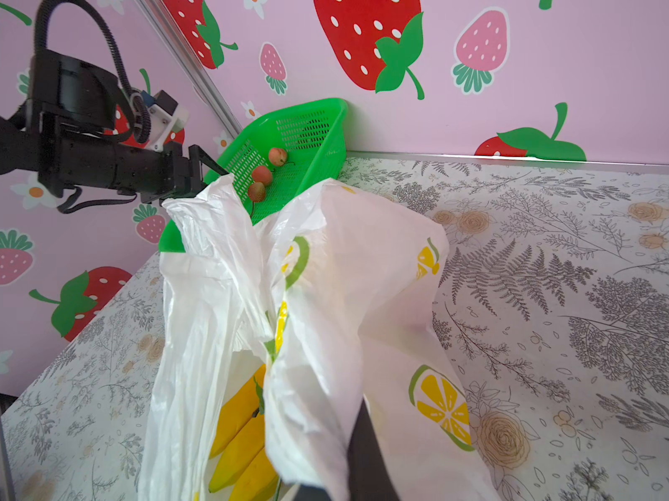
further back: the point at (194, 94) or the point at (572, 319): The point at (194, 94)
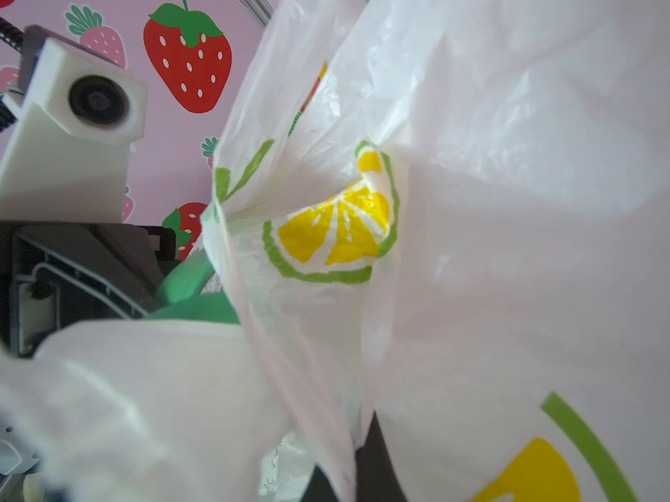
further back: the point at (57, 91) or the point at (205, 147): The point at (205, 147)
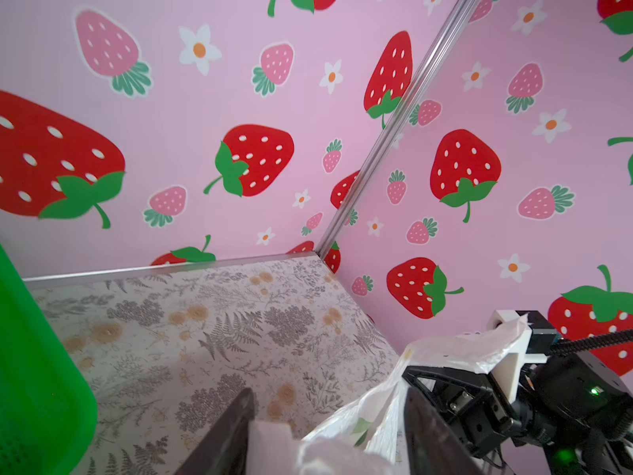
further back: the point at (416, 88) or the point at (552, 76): The point at (416, 88)
